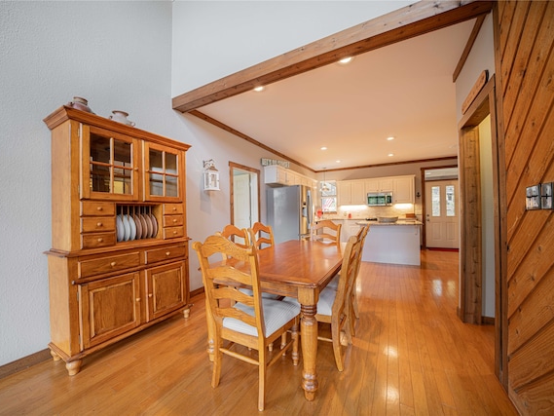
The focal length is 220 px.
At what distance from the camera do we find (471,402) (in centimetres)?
128

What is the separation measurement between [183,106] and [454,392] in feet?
11.9

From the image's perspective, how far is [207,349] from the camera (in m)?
1.89

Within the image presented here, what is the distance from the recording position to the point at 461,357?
66.2 inches

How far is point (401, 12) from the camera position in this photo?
153 centimetres

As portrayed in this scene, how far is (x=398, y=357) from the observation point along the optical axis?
67.5 inches

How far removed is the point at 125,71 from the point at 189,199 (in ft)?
5.04

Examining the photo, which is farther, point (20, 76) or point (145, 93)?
point (145, 93)

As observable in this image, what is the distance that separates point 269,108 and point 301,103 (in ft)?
1.54

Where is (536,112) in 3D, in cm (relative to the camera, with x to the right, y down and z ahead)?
(128, -47, 106)

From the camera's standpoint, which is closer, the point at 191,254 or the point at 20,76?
the point at 20,76

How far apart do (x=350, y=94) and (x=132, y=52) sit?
2514 mm

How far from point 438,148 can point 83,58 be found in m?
6.50

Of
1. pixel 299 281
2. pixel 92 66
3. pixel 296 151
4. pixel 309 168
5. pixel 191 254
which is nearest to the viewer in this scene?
pixel 299 281

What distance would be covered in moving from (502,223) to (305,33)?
208 cm

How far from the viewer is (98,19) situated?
7.19ft

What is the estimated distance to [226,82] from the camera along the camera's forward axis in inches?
92.2

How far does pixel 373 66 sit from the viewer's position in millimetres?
2183

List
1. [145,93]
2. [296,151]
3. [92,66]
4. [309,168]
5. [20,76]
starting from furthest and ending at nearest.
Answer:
[309,168] > [296,151] > [145,93] > [92,66] > [20,76]

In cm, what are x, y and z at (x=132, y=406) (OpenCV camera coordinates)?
(-87, 120, 136)

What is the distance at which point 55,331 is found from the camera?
1.79m

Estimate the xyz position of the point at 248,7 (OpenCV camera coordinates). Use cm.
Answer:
(-28, -201, 222)

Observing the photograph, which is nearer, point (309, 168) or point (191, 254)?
point (191, 254)
